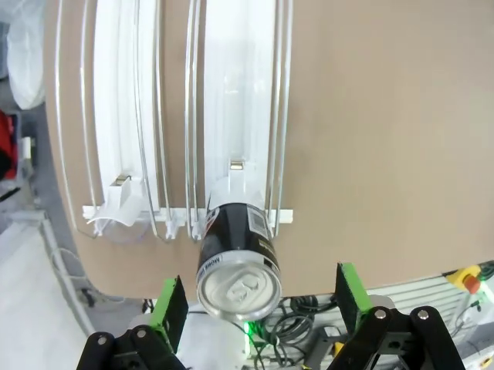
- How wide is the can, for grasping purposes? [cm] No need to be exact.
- 5 cm.
